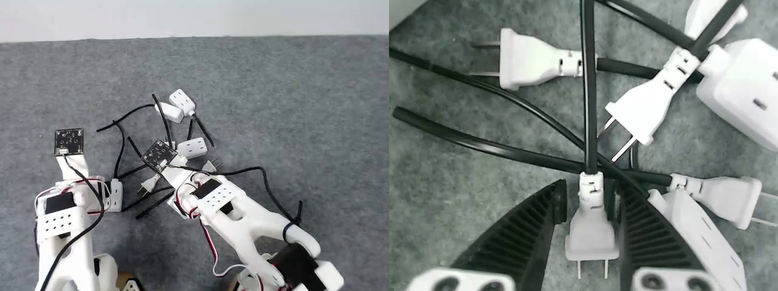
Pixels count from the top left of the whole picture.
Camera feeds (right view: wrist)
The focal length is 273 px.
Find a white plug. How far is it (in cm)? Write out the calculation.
Location: (589, 233)
Edges: (589, 175), (592, 260)
Size in pixels = √((592 - 589)² + (260 - 175)²) = 85 px
True size ≈ 3.4 cm
Distance from the camera = focal length · true size / size in pixels = 273 · 3.4 / 85 = 10.9 cm
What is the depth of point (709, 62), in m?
0.112
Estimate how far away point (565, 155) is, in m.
0.126
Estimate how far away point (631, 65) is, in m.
0.117
